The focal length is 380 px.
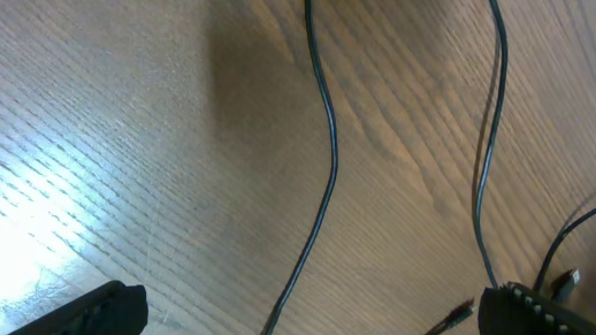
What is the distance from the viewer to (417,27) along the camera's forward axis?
0.267m

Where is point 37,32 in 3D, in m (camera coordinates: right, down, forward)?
(-0.136, -0.070, 0.201)

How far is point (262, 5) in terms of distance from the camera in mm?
232

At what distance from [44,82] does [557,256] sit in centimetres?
45.1

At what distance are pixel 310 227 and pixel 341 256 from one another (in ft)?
0.120

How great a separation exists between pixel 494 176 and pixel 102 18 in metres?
0.311

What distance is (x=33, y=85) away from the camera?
205 millimetres

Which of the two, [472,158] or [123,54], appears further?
[472,158]

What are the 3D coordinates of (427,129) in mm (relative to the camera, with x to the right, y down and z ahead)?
(101, -29, 286)

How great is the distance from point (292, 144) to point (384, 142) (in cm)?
7.2

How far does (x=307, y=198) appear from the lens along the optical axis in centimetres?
26.7

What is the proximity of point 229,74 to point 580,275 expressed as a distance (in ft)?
1.358

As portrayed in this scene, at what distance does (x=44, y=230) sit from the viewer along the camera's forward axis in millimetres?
220

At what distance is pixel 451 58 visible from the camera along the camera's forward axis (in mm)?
281

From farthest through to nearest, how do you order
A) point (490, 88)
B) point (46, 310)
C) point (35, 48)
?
point (490, 88), point (46, 310), point (35, 48)

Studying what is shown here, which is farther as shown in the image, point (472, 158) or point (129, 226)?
point (472, 158)

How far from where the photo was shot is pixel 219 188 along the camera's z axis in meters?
0.246

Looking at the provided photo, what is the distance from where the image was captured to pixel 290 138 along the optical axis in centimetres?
25.4

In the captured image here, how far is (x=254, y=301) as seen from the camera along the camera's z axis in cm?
27.0

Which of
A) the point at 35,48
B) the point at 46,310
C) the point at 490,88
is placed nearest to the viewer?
the point at 35,48

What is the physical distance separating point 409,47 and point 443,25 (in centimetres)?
3.4

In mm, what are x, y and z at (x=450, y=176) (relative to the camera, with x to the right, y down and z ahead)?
(126, 8, 302)

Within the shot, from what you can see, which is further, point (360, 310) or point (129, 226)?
point (360, 310)
